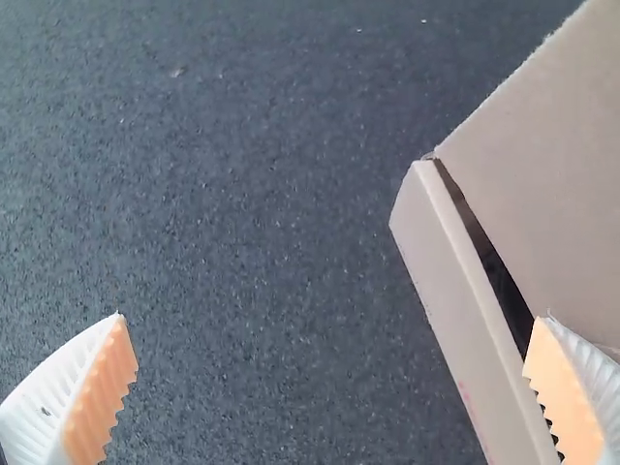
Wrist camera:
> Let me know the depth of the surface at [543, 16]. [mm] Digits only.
259
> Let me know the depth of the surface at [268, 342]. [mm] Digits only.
224
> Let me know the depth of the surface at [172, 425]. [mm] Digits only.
216
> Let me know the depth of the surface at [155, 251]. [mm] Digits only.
231
